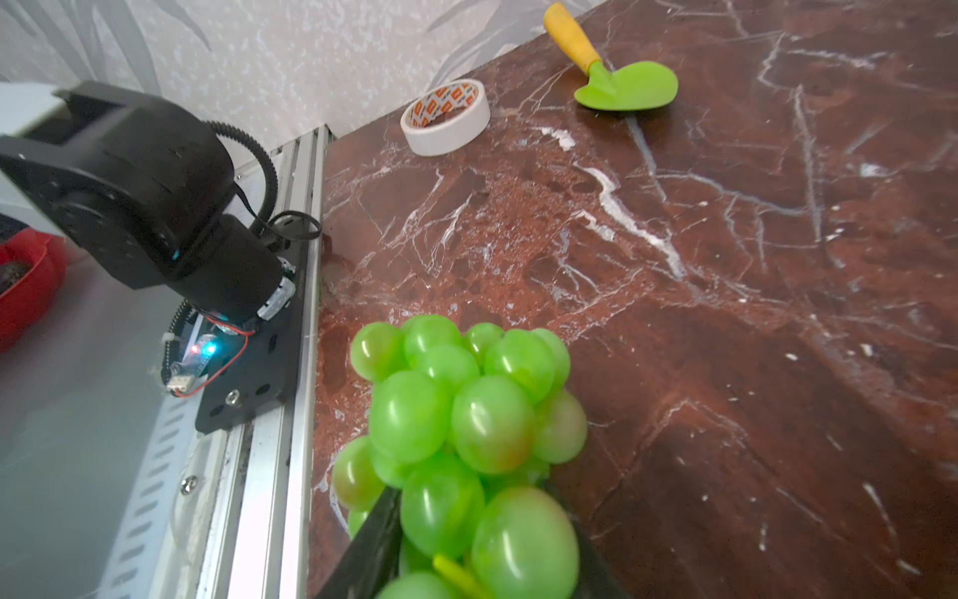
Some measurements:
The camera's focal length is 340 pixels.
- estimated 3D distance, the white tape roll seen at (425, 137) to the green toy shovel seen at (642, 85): 195 mm
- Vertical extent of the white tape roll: 24 mm
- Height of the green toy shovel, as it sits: 34 mm
